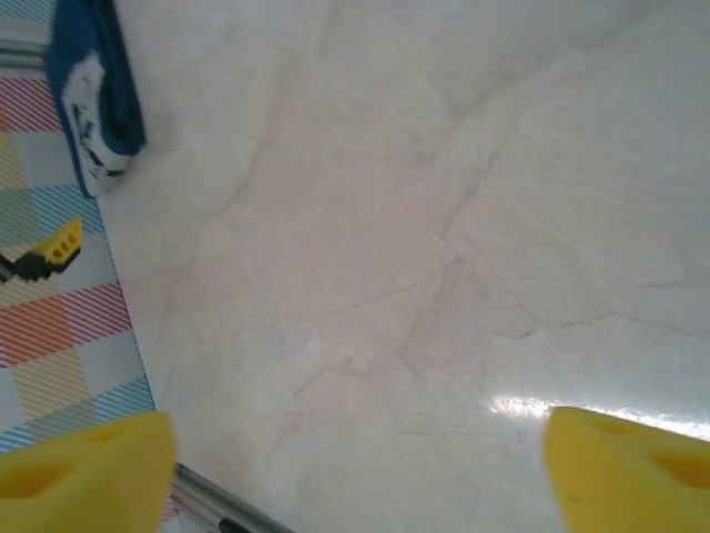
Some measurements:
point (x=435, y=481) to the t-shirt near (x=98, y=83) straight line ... 21.0 in
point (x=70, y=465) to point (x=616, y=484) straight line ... 3.4 in
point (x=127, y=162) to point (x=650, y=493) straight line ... 23.0 in
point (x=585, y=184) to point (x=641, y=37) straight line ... 2.3 in
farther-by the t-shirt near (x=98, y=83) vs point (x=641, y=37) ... 12.7 in
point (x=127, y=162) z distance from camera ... 20.7 in
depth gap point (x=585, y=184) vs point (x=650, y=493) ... 5.3 in
